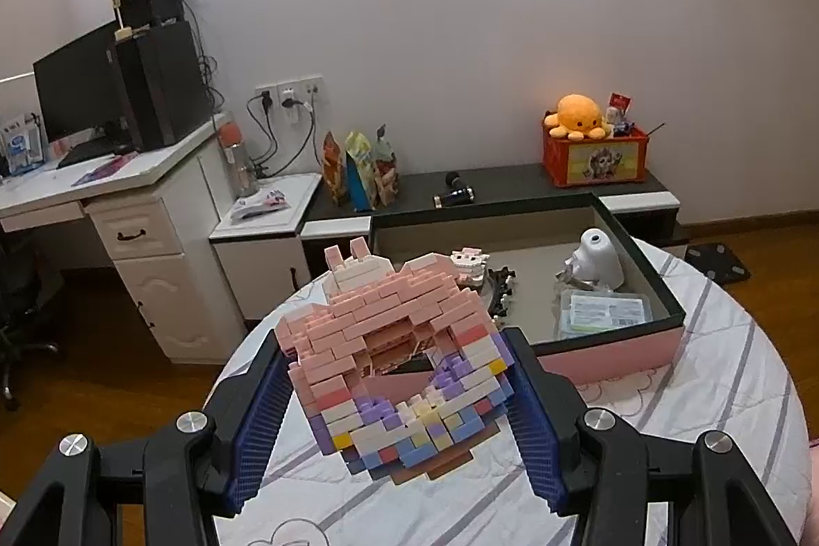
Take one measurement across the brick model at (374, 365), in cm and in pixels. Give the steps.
Physical size ≈ 4.9 cm
Edges: (298, 399), (488, 316)
Size in the image = sqrt((488 - 298)^2 + (399 - 316)^2) = 207 px
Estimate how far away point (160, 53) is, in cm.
108.6
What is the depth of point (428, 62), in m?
1.33
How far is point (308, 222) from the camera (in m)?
1.30
